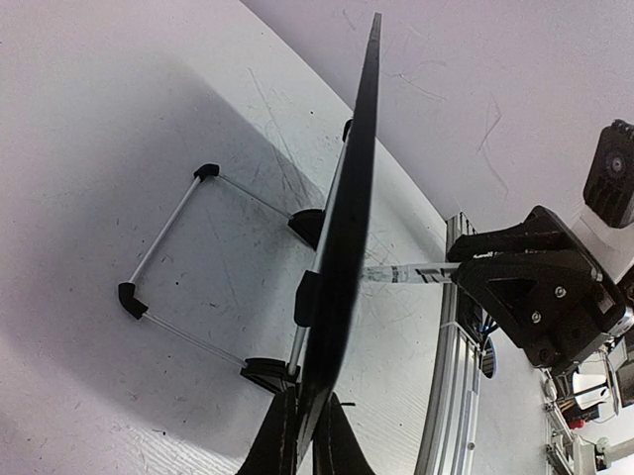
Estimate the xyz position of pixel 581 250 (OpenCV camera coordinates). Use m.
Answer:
(0.162, 0.012, 0.154)

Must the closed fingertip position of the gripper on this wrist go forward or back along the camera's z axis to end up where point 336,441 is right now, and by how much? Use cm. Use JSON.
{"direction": "back", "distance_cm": 2.8}

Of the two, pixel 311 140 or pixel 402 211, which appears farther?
pixel 402 211

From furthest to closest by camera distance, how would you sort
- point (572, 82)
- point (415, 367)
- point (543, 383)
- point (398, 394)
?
point (543, 383), point (572, 82), point (415, 367), point (398, 394)

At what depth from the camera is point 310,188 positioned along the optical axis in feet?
1.292

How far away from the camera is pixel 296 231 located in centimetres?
33.8

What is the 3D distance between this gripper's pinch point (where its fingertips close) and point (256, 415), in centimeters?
15.5

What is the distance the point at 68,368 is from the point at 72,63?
0.881 ft

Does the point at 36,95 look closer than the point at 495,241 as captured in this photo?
No

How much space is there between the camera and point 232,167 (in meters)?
0.322

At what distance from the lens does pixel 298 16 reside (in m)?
0.561

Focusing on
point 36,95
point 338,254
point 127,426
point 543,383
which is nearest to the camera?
point 338,254

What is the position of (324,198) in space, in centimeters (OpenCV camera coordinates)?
(1.9, -4.0, 40.5)

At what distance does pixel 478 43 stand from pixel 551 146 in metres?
0.237

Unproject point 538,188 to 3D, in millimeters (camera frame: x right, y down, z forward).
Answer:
(459, -86, 564)

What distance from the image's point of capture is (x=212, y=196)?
29.0cm

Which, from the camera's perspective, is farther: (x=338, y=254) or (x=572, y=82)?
(x=572, y=82)

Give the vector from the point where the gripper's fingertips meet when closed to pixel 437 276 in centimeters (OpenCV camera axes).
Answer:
(6.6, -2.9, 7.0)

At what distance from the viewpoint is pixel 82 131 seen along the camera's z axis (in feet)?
0.736

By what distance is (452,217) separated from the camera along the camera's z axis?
2.213ft

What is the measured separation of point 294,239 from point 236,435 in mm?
192

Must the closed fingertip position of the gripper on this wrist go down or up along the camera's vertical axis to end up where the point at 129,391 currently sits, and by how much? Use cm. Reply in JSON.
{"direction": "down", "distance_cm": 4.7}

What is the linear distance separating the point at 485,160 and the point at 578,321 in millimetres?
505

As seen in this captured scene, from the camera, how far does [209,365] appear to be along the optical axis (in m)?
0.216

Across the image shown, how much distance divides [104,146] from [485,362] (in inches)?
23.17

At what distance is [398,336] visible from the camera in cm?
37.7

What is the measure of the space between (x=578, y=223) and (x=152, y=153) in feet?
1.067
